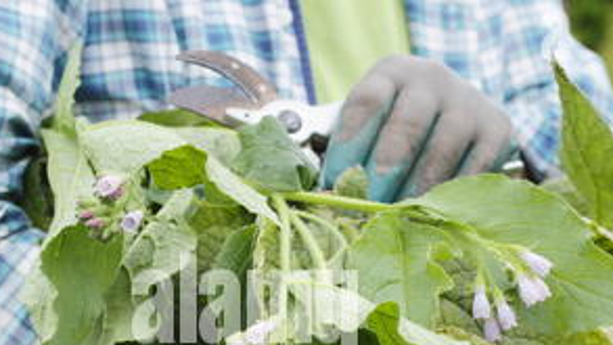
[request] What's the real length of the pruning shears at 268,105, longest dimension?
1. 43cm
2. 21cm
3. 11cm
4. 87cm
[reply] 2. 21cm
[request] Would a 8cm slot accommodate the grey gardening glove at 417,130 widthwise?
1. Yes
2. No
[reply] 2. No
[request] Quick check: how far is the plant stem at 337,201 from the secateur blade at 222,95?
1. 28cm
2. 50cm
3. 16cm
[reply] 3. 16cm
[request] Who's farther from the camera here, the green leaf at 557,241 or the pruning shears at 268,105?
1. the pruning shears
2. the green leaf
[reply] 1. the pruning shears
